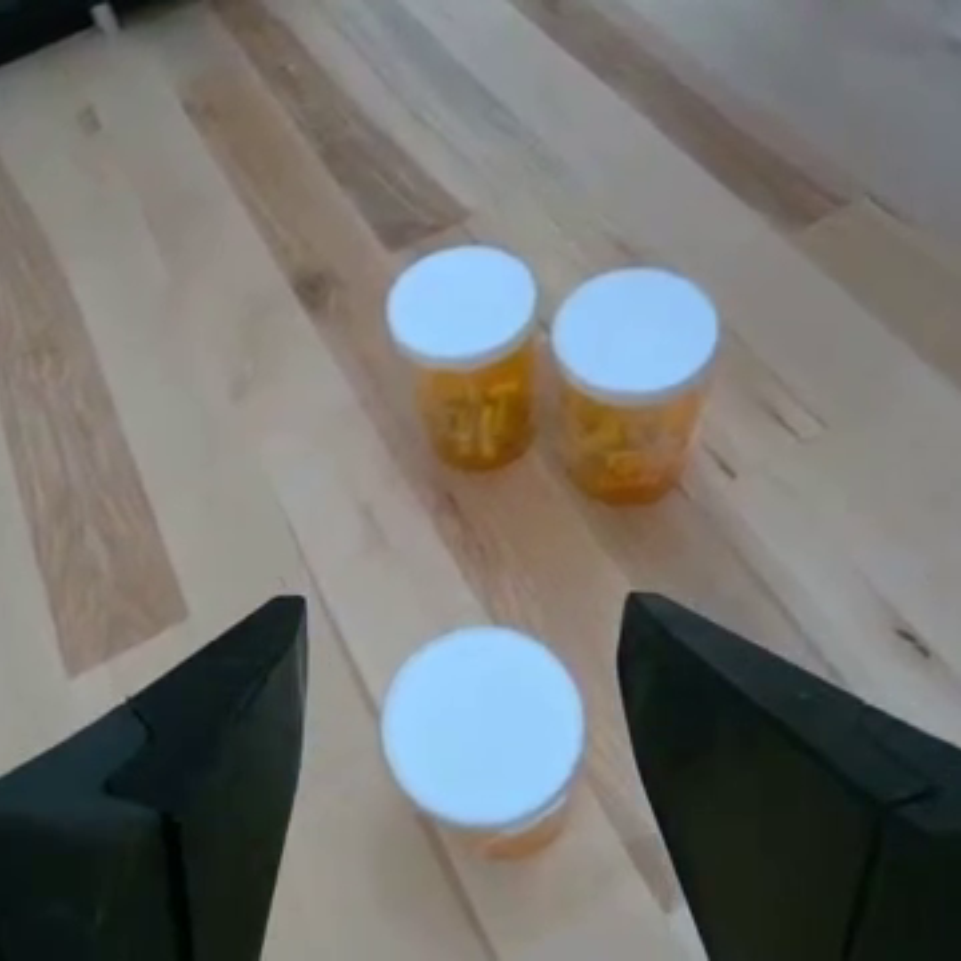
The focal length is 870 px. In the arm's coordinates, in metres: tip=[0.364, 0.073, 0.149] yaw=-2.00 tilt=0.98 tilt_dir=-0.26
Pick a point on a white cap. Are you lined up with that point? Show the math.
White cap: at (484, 724)
Going straight down, the gripper lands at: (545, 817)
Error right in the picture: about -0.011 m
Error up in the picture: about 0.020 m
Picture right, in the arm's axes = (cos(yaw), sin(yaw)) = (cos(-2.00), sin(-2.00)) = (-0.416, -0.909)
Picture up, in the arm's axes = (-sin(yaw), cos(yaw)) = (0.909, -0.416)
Move = error right * picture right + error up * picture up = -0.011 * (-0.416, -0.909) + 0.020 * (0.909, -0.416) = (0.023, 0.002) m
Target = tip + move = (0.364, 0.073) + (0.023, 0.002) = (0.387, 0.075) m
Distance to move = sqrt(0.023^2 + 0.002^2) = 0.023 m
Lined up (within 0.02 m)? 0.023 >= 0.02, so no
